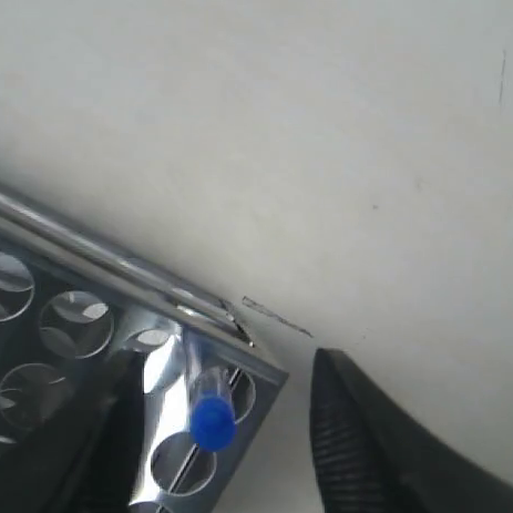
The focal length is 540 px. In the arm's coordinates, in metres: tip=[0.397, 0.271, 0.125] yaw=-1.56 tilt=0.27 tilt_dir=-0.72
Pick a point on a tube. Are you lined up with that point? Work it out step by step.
Tube: at (209, 412)
Spot straight below the gripper: (195, 310)
Error right in the image ≈ -0.001 m
Error up in the image ≈ -0.018 m
Image right, in the arm's axes = (cos(yaw), sin(yaw)) = (cos(-1.56), sin(-1.56)) = (0.011, -1.000)
Image up, in the arm's axes = (-sin(yaw), cos(yaw)) = (1.000, 0.011)
Move = error right · image right + error up · image up = -0.001 · (0.011, -1.000) + (-0.018) · (1.000, 0.011) = (-0.018, 0.001) m
Goal = tip + move = (0.397, 0.271) + (-0.018, 0.001) = (0.379, 0.272) m
Distance to move = √((-0.018)² + 0.001²) = 0.018 m
Lined up (within 0.02 m)? 0.018 < 0.02, so yes
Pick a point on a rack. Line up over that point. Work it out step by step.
Rack: at (14, 321)
Spot straight below the gripper: (195, 310)
Error right in the image ≈ -0.055 m
Error up in the image ≈ 0.001 m
Image right, in the arm's axes = (cos(yaw), sin(yaw)) = (cos(-1.56), sin(-1.56)) = (0.011, -1.000)
Image up, in the arm's axes = (-sin(yaw), cos(yaw)) = (1.000, 0.011)
Move = error right · image right + error up · image up = -0.055 · (0.011, -1.000) + 0.001 · (1.000, 0.011) = (0.000, 0.055) m
Goal = tip + move = (0.397, 0.271) + (0.000, 0.055) = (0.397, 0.326) m
Distance to move = √(0.000² + 0.055²) = 0.055 m
Lined up already (within 0.02 m)? 0.055 ≥ 0.02, so no
